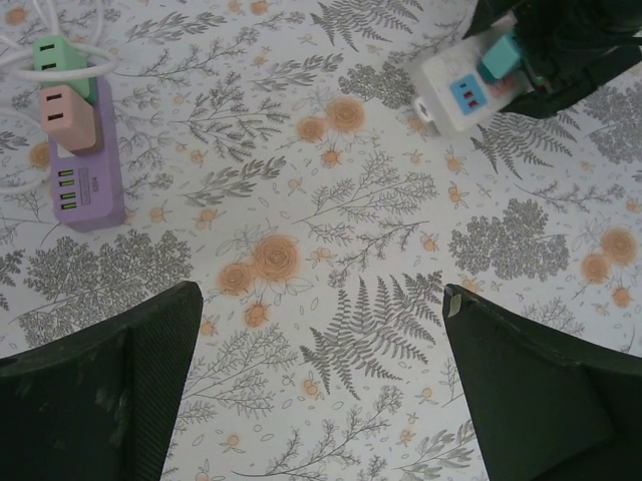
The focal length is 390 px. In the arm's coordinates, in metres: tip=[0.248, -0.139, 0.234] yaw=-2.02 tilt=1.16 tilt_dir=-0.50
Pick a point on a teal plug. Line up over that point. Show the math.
Teal plug: at (54, 54)
Spot straight below the gripper: (295, 331)
Offset right in the picture ≈ -0.206 m
Offset up in the picture ≈ 0.214 m
Picture right, in the arm's axes = (cos(yaw), sin(yaw)) = (cos(-2.02), sin(-2.02)) = (-0.434, -0.901)
Picture up, in the arm's axes = (-sin(yaw), cos(yaw)) = (0.901, -0.434)
Move = offset right · picture right + offset up · picture up = -0.206 · (-0.434, -0.901) + 0.214 · (0.901, -0.434) = (0.282, 0.093) m
Goal = tip + move = (0.248, -0.139) + (0.282, 0.093) = (0.530, -0.046) m
Distance to move = √(0.282² + 0.093²) = 0.297 m
Lined up already (within 0.02 m)? 0.297 ≥ 0.02, so no
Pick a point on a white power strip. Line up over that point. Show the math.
White power strip: at (444, 77)
Spot straight below the gripper: (295, 331)
Offset right in the picture ≈ 0.141 m
Offset up in the picture ≈ 0.244 m
Picture right, in the arm's axes = (cos(yaw), sin(yaw)) = (cos(-2.02), sin(-2.02)) = (-0.434, -0.901)
Picture up, in the arm's axes = (-sin(yaw), cos(yaw)) = (0.901, -0.434)
Move = offset right · picture right + offset up · picture up = 0.141 · (-0.434, -0.901) + 0.244 · (0.901, -0.434) = (0.159, -0.233) m
Goal = tip + move = (0.248, -0.139) + (0.159, -0.233) = (0.407, -0.372) m
Distance to move = √(0.159² + (-0.233)²) = 0.282 m
Lined up already (within 0.02 m)? 0.282 ≥ 0.02, so no
